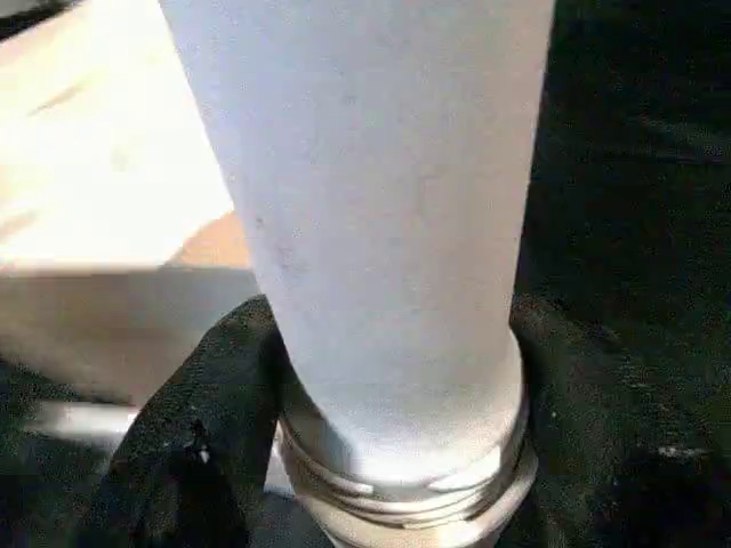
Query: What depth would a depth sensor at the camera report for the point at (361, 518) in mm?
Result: about 88 mm
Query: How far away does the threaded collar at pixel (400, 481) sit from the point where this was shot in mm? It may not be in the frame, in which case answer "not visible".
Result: about 85 mm
